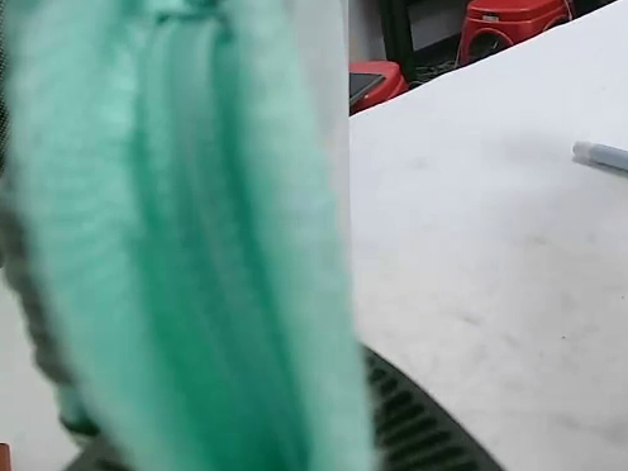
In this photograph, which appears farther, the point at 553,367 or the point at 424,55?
the point at 424,55

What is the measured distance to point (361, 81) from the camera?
4.732 feet

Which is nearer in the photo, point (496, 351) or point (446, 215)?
point (496, 351)

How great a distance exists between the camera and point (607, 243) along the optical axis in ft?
1.070

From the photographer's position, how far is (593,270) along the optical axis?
31.1 cm

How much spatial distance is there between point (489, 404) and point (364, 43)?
2122mm

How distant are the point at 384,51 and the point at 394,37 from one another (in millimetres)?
128

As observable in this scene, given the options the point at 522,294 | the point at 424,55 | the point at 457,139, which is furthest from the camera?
the point at 424,55

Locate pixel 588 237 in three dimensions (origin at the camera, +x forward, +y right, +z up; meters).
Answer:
(0.334, 0.160, -0.001)

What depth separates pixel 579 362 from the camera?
10.51 inches

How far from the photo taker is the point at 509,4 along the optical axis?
1694 millimetres

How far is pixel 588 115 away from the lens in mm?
446

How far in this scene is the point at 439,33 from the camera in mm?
2093

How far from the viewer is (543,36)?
60.0 cm

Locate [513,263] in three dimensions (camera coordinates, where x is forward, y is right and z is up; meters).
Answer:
(0.330, 0.115, -0.016)

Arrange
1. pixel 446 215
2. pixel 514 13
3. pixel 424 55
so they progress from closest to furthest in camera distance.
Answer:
pixel 446 215, pixel 514 13, pixel 424 55

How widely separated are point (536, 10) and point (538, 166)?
4.708 feet

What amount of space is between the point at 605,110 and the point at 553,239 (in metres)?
0.171

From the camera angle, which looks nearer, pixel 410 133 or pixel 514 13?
pixel 410 133

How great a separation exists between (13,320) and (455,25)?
2021 mm

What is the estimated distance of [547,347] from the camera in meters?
0.277

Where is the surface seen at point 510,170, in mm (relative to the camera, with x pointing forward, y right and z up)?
(408, 141, 47)

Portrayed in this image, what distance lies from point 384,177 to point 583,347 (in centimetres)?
20.6
